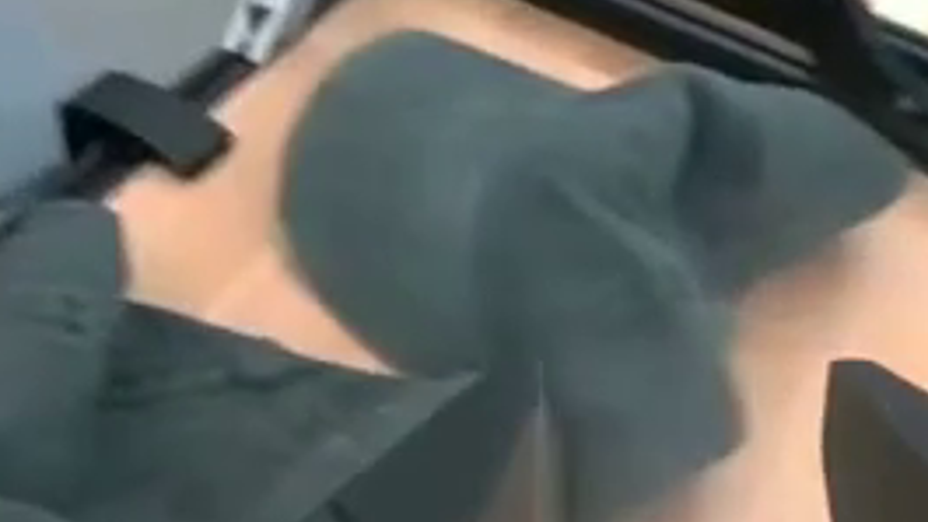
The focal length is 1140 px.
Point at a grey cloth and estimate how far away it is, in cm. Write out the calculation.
Pixel: (541, 225)
Edges: (420, 374), (715, 74)
Size in the image = √((715 − 420)² + (374 − 74)²) = 421 px
Physical size ≈ 13.4 cm
Depth = focal length × physical size / size in the image = 1140 × 13.4 / 421 = 36.3 cm
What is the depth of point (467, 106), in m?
0.40
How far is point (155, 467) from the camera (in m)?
0.32
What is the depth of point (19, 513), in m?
0.25
